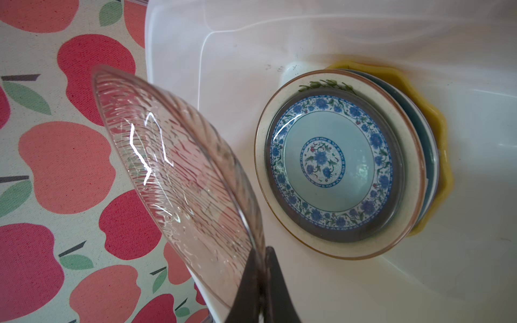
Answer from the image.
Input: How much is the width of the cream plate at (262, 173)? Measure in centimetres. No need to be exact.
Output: Looks like 17 cm.
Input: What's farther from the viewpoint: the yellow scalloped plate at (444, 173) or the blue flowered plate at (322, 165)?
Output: the blue flowered plate
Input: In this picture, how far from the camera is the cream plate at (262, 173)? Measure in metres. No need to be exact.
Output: It's 0.25 m away.
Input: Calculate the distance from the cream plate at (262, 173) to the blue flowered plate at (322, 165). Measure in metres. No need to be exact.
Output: I get 0.08 m.
